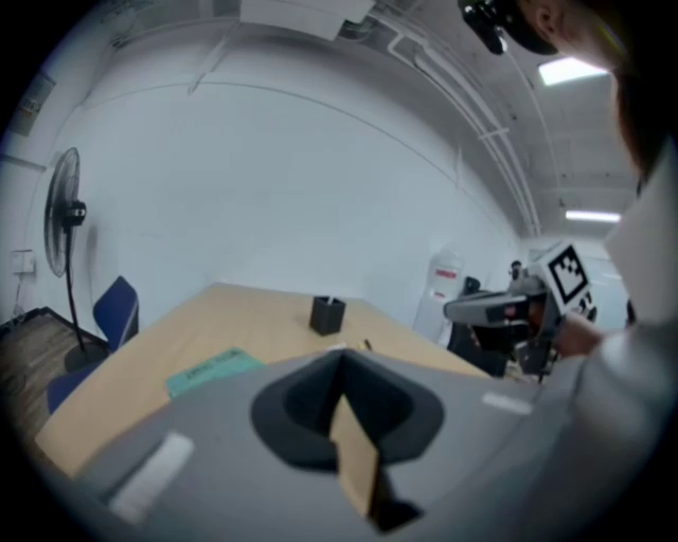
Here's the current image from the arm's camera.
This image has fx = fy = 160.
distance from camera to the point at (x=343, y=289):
109 centimetres.
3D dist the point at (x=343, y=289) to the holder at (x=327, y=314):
59 centimetres.
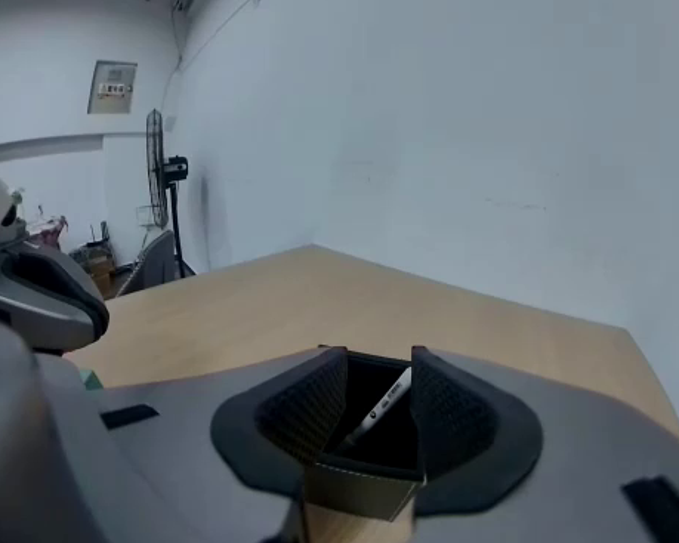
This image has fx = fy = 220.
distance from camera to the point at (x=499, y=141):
36 centimetres.
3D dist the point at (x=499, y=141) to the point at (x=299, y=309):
56 centimetres.
